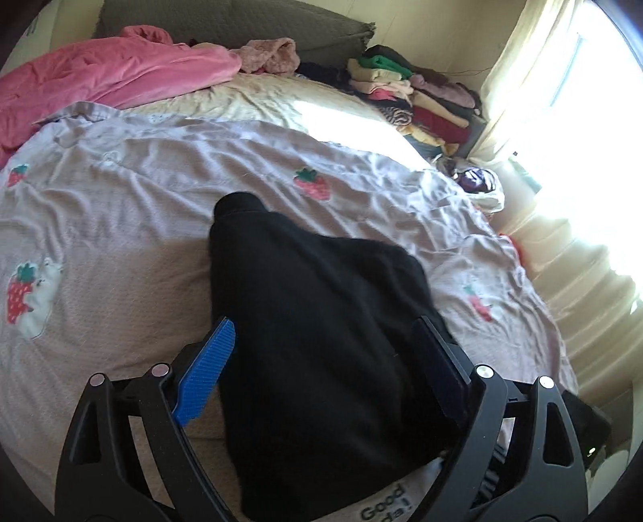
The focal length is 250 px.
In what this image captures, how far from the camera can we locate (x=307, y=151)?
0.430 meters

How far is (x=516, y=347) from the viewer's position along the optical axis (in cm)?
27.4

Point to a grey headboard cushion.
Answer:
(242, 25)

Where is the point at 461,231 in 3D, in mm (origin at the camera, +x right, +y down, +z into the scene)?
(290, -51, 450)

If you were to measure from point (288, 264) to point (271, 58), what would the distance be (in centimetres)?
148.9

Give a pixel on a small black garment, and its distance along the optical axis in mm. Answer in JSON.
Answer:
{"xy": [322, 342], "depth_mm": 140}

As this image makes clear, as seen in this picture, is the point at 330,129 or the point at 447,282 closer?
the point at 447,282

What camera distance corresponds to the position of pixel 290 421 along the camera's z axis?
0.347ft

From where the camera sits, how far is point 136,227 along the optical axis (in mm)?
206

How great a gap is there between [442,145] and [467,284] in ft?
5.120

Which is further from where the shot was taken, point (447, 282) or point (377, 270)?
point (447, 282)

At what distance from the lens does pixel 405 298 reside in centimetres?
19.4

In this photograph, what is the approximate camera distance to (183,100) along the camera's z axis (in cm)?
52.9

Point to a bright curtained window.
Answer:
(571, 161)

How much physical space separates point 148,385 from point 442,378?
0.103 metres

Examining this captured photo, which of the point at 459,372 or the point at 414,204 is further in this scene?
the point at 414,204

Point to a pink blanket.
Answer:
(101, 81)

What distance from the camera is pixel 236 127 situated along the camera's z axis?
1.315ft

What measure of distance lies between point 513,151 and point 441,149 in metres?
0.579

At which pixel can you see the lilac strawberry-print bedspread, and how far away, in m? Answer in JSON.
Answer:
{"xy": [121, 241], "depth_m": 0.188}

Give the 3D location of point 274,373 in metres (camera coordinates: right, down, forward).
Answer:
(-0.025, 0.063, 0.120)

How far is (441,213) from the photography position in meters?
0.442
